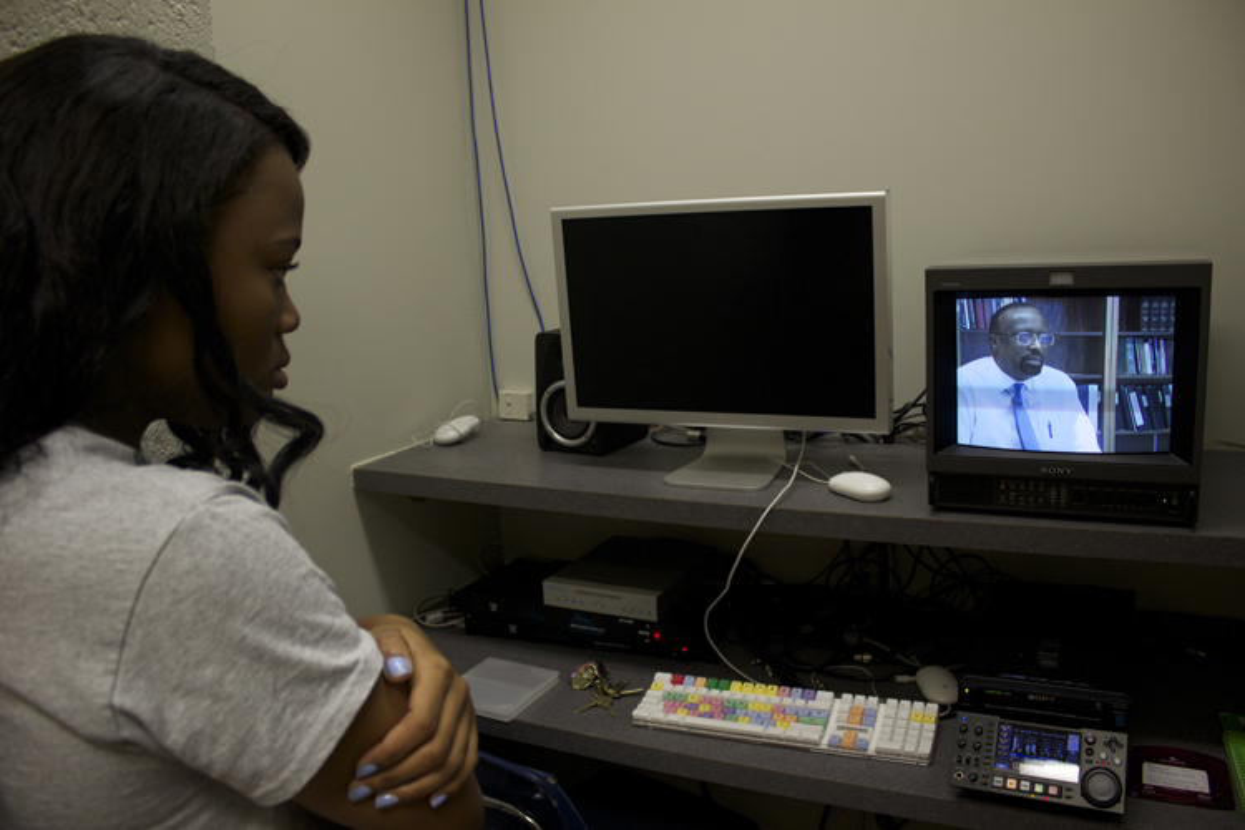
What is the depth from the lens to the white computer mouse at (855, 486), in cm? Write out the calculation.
Opposite edges: (828, 480), (891, 493)
True size parallel to the image plane ≈ 10.0 cm
Size in pixels = √((891 - 828)² + (493 - 480)²) = 64 px
Focal length ≈ 870 px
Depth = focal length · true size / size in pixels = 870 · 10.0 / 64 = 135.9 cm
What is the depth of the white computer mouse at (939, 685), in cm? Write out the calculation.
Opposite edges: (916, 685), (959, 685)
True size parallel to the image plane ≈ 6.8 cm
Size in pixels = 959 - 916 = 43 px
Depth = focal length · true size / size in pixels = 870 · 6.8 / 43 = 137.6 cm
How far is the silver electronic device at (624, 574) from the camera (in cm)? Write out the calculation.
Opposite edges: (545, 578), (684, 595)
True size parallel to the image plane ≈ 26.7 cm
Size in pixels = √((684 - 545)² + (595 - 578)²) = 140 px
Depth = focal length · true size / size in pixels = 870 · 26.7 / 140 = 165.9 cm
